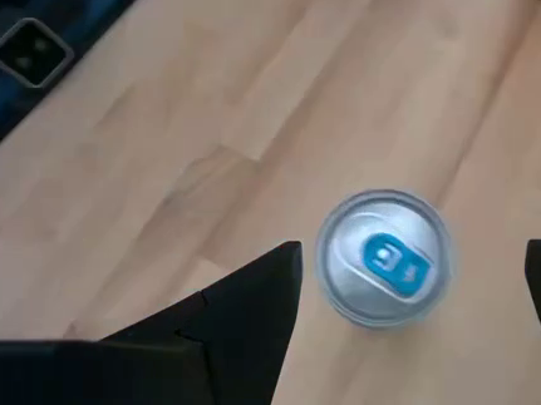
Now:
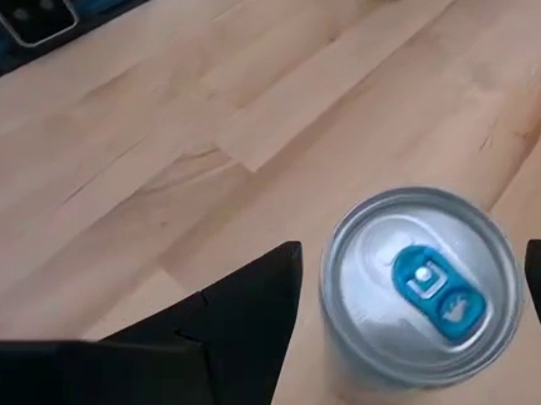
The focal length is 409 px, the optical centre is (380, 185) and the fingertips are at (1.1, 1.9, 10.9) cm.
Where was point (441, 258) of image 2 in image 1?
[395, 240]
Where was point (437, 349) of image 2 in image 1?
[398, 302]
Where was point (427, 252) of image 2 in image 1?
[385, 237]
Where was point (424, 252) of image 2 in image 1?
[383, 238]
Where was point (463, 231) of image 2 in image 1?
[411, 215]
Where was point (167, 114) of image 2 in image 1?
[172, 124]
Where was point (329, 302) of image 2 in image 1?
[323, 280]
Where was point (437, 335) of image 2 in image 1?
[397, 293]
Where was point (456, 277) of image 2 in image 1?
[407, 251]
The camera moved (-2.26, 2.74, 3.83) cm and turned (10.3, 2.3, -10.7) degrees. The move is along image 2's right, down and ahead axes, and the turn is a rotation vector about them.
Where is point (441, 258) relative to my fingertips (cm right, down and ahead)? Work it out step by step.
Match in image 1: (395, 240)
Lens distortion: small
With the camera's turn undone = (395, 240) rotated by (-10.3, -2.3, 10.7) degrees = (361, 318)
Parallax in x = 361 - 441 = -80 px
Pixels from centre = 361 - 380 = -19 px
Depth = (focal length * move right - pixels from centre * move ahead) / parallax = (409 * (-2.26) - (-19) * 3.83) / (-80) = (-924.34 - (-72.77)) / (-80) = -851.57 / (-80) = 10.6 cm
Right of the camera = (x - centre x) * depth / focal length = (441 - 380) * 10.6 / 409 = 1.6 cm
Down from the camera = (y - centre y) * depth / focal length = (258 - 185) * 10.6 / 409 = 1.9 cm
Offset = (right, down, depth) - fingertips = (1.6, 1.9, 10.6) - (1.1, 1.9, 10.9) = (0.5, 0.0, -0.3) cm
If I closed now, would that point be between the fingertips? yes
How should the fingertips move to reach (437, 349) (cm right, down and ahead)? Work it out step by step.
Match in image 1: (398, 302)
Lens distortion: small
With the camera's turn undone = (398, 302) rotated by (-10.3, -2.3, 10.7) degrees = (352, 386)
Parallax in x = 352 - 437 = -85 px
Pixels from centre = 352 - 380 = -28 px
Depth = (focal length * move right - pixels from centre * move ahead) / parallax = (409 * (-2.26) - (-28) * 3.83) / (-85) = (-924.34 - (-107.24)) / (-85) = -817.1 / (-85) = 9.6 cm
Right of the camera = (x - centre x) * depth / focal length = (437 - 380) * 9.6 / 409 = 1.3 cm
Down from the camera = (y - centre y) * depth / focal length = (349 - 185) * 9.6 / 409 = 3.8 cm
Offset = (right, down, depth) - fingertips = (1.3, 3.8, 9.6) - (1.1, 1.9, 10.9) = (0.2, 1.9, -1.3) cm
If I closed now, would that point be between the fingertips? maybe
